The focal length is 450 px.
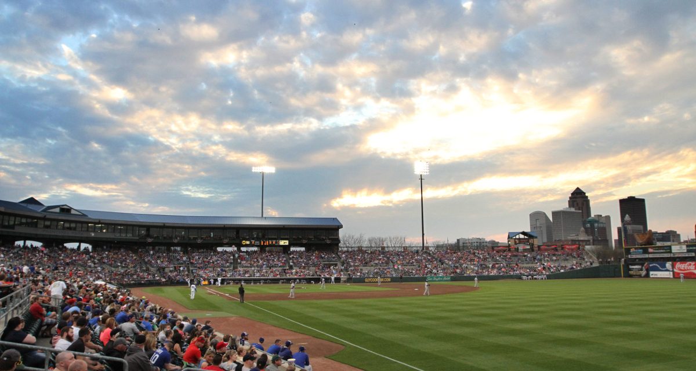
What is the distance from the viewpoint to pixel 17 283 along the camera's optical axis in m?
21.3

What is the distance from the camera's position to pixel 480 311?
86.2 feet

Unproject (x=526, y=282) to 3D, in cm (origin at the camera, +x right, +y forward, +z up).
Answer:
(2418, 6106, -1309)

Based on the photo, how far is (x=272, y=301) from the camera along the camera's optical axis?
36.2m

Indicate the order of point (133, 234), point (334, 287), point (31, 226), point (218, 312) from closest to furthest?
point (218, 312) < point (334, 287) < point (31, 226) < point (133, 234)

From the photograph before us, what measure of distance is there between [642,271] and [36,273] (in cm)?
7769

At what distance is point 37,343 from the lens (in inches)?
452

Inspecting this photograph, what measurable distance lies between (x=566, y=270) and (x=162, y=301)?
205ft

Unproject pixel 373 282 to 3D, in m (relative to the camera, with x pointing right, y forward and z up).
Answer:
(3.63, 63.31, -13.66)

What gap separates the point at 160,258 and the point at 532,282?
5386cm

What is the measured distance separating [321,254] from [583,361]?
218 feet

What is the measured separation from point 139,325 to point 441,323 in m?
13.8

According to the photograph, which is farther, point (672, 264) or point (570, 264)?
point (570, 264)

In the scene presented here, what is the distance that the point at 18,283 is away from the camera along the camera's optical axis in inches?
847

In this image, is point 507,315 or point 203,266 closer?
point 507,315

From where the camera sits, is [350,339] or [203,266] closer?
[350,339]

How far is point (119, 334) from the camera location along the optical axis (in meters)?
11.4

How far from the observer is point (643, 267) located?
68.6m

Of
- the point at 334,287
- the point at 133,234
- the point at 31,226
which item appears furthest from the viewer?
the point at 133,234

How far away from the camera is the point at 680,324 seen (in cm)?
2025

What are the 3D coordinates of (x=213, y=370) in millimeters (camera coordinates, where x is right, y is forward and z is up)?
(-2494, 8328, -3427)

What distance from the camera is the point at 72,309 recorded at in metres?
13.7

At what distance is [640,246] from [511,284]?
31.5 m
